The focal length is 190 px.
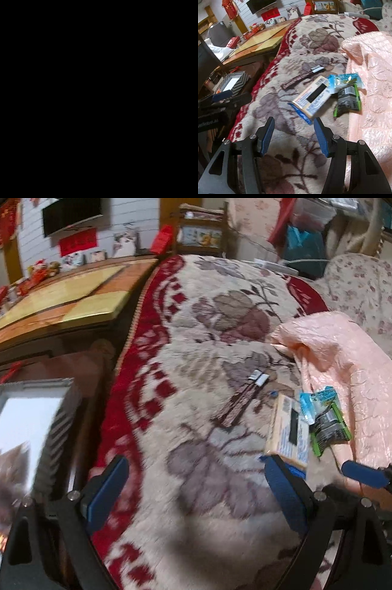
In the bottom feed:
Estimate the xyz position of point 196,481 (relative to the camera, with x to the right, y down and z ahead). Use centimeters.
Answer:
(0.0, 8.9, 17.4)

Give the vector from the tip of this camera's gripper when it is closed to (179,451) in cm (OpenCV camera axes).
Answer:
(-1.8, 2.1, 7.1)

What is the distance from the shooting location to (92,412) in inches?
8.67

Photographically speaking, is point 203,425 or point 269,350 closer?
point 203,425

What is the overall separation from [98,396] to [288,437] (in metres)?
0.260

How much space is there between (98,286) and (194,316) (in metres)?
0.466

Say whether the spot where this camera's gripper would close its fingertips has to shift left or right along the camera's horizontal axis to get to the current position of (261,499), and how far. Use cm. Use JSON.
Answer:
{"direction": "right", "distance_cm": 6.6}

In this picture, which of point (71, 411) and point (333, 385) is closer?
point (71, 411)

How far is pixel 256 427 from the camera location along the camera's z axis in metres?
0.228

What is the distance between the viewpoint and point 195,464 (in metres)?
0.189

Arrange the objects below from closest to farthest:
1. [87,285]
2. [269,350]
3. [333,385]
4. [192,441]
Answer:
[192,441] < [333,385] < [269,350] < [87,285]

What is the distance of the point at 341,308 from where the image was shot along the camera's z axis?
395mm

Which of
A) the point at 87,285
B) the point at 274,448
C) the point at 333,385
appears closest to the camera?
the point at 274,448

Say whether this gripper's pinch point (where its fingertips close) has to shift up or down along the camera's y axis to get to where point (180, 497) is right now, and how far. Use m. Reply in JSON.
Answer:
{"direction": "down", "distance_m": 0.056}

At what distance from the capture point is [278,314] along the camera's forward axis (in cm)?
36.7

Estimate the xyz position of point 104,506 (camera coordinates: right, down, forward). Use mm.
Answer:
(-45, 54, 71)

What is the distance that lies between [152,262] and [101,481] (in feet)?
3.628

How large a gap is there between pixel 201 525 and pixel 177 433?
109 mm

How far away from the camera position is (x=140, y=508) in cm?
15.4

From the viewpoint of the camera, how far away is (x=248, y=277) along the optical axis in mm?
401

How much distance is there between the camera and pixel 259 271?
17.49 inches

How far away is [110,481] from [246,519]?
0.144m

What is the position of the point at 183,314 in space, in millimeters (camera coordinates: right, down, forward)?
(-26, -169, 367)

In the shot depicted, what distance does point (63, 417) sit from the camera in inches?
7.12

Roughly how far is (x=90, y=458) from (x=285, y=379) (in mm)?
331

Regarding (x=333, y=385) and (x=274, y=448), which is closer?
(x=274, y=448)

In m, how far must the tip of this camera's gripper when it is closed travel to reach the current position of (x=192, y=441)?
0.081
